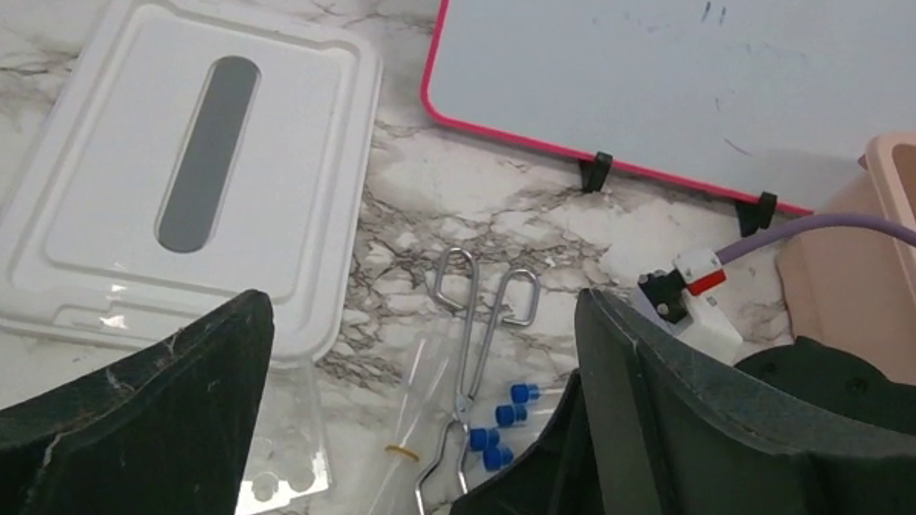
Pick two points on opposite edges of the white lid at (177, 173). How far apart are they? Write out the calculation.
Physical size: about 21.3 cm
Endpoints: (35, 148), (358, 207)
Apparent size = sqrt((358 - 35)^2 + (207 - 148)^2) = 328 px
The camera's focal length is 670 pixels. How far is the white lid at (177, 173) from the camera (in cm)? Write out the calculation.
Depth = focal length * physical size / apparent size = 670 * 21.3 / 328 = 43.5 cm
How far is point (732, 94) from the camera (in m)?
0.533
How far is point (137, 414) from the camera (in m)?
0.082
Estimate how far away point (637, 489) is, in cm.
10.4
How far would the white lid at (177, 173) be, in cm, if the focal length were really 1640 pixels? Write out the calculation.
Depth = focal length * physical size / apparent size = 1640 * 21.3 / 328 = 106.5 cm
